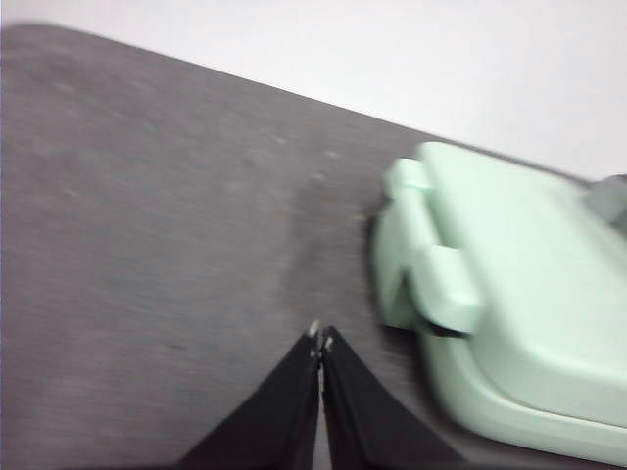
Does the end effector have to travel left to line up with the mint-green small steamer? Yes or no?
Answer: no
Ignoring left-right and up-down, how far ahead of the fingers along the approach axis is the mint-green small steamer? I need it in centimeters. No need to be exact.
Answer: 12
